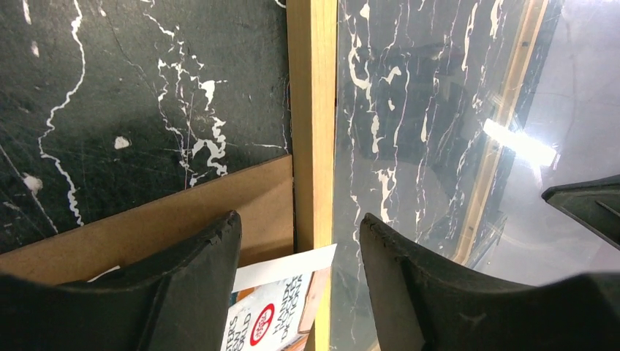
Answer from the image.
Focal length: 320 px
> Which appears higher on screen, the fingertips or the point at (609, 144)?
the point at (609, 144)
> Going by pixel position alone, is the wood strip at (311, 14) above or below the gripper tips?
above
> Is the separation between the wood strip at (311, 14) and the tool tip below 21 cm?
yes
